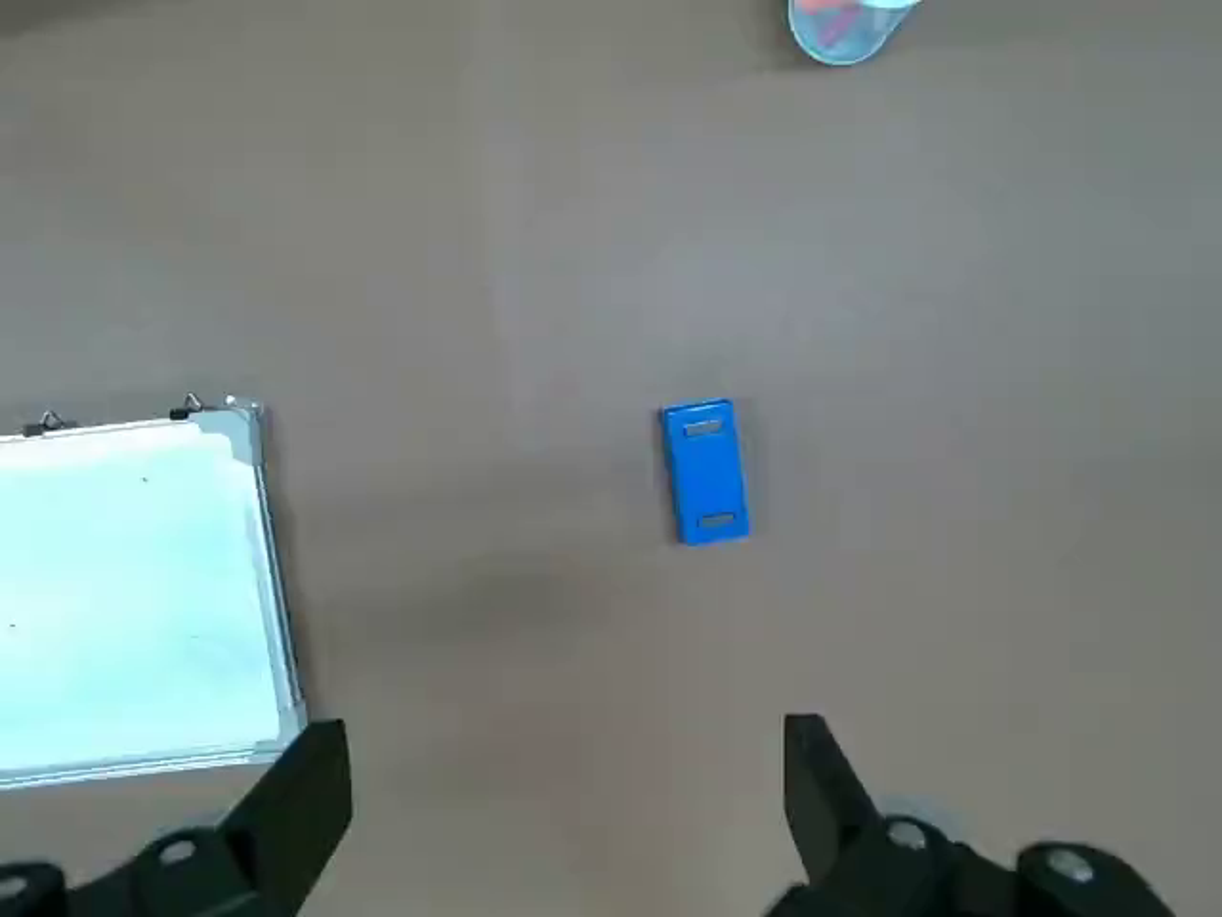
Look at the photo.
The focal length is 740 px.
grip width for the blue rectangular eraser block @ (697, 430) (meters): 0.054
true length of the blue rectangular eraser block @ (697, 430) (meters): 0.108
